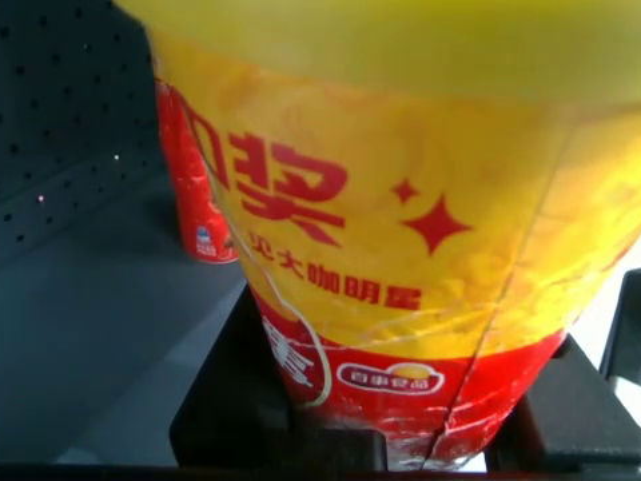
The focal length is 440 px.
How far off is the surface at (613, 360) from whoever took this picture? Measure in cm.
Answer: 45.5 centimeters.
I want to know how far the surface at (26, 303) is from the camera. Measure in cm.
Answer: 33.6 centimeters.
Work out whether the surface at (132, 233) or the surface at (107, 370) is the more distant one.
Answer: The surface at (132, 233).
